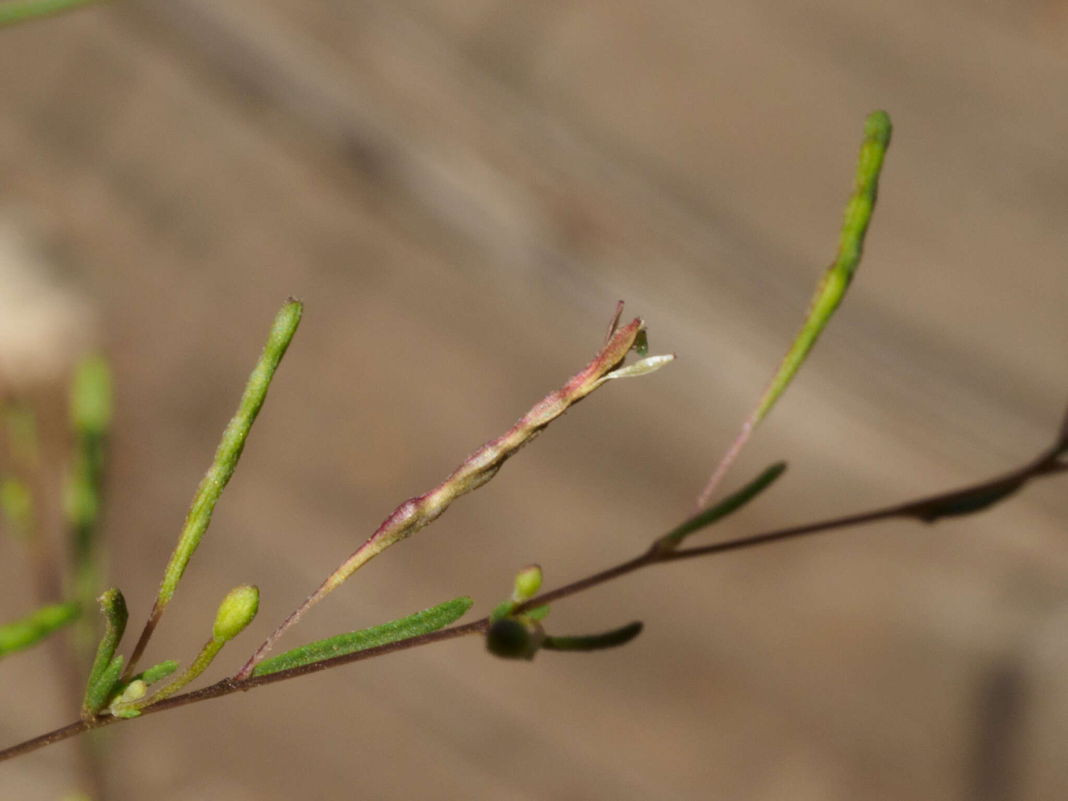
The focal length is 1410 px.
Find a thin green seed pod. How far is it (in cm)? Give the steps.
Location: (826, 284)
Edge pixels: (704, 505), (886, 114)
Span in pixels = √((886 − 704)² + (505 − 114)²) = 431 px
True span ≈ 1.6 cm
Depth = focal length × true span / span in pixels = 1410 × 1.6 / 431 = 5.2 cm
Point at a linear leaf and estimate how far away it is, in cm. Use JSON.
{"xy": [367, 636], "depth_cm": 5.1}
